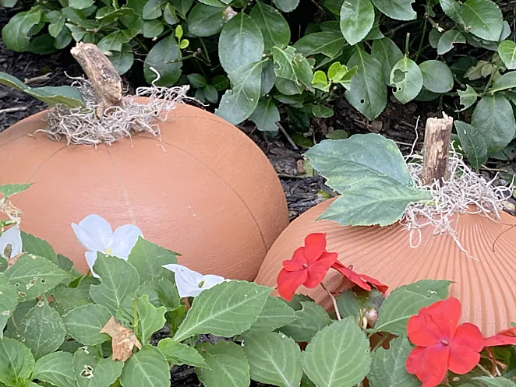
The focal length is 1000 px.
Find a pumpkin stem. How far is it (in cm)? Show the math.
Location: (99, 75)
Endpoints: (82, 42), (114, 105)
Size in pixels = √((114 - 82)² + (105 - 42)²) = 71 px
True size ≈ 6.5 cm
Distance = focal length · true size / size in pixels = 1000 · 6.5 / 71 = 91.5 cm
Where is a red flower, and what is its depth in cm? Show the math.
Location: (305, 266)
Endpoints: (280, 295), (325, 234)
Size in pixels = √((325 - 280)² + (295 - 234)²) = 76 px
True size ≈ 5.1 cm
Distance = focal length · true size / size in pixels = 1000 · 5.1 / 76 = 67.1 cm
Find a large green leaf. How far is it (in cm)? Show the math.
Location: (224, 310)
Endpoints: (174, 335), (270, 289)
Size in pixels = √((270 - 174)² + (335 - 289)²) = 106 px
True size ≈ 6.4 cm
Distance = focal length · true size / size in pixels = 1000 · 6.4 / 106 = 60.4 cm
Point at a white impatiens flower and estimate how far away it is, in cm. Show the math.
Location: (105, 238)
Endpoints: (74, 233), (136, 242)
Size in pixels = √((136 - 74)² + (242 - 233)²) = 63 px
True size ≈ 4.3 cm
Distance = focal length · true size / size in pixels = 1000 · 4.3 / 63 = 68.3 cm
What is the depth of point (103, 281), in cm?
60.9
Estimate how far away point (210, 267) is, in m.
0.90
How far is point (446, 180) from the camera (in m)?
0.81
